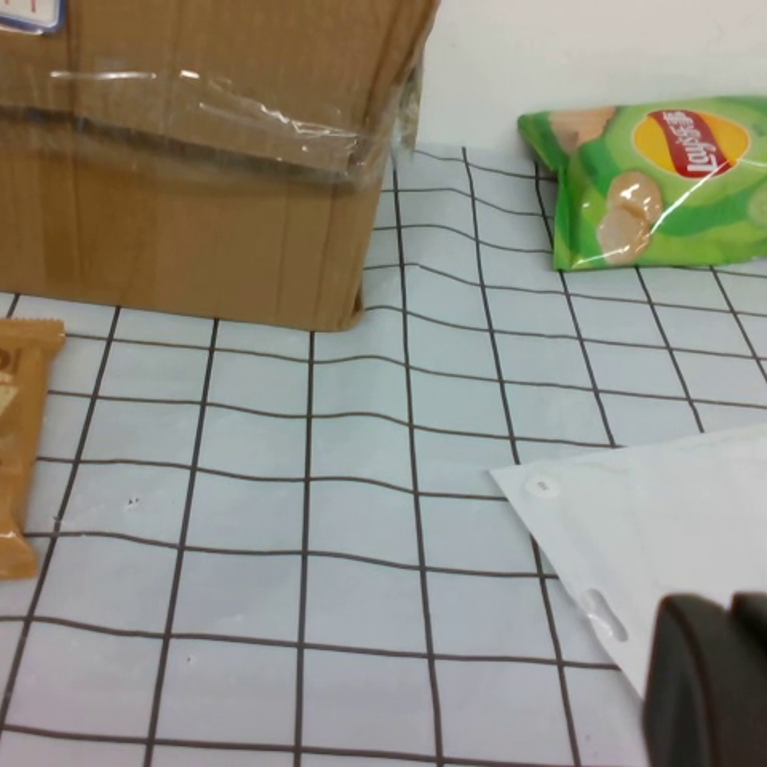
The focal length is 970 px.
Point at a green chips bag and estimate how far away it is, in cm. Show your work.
Pixel: (694, 182)
Edge pixels: (680, 100), (694, 264)
Apparent span = sqrt((694 - 680)^2 + (264 - 100)^2) = 165 px
Physical span: about 9.9 cm
Distance from the camera = focal length * physical span / apparent span = 970 * 9.9 / 165 = 58.2 cm
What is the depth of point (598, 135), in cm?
56.2
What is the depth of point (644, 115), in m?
0.57
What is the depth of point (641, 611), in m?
0.39
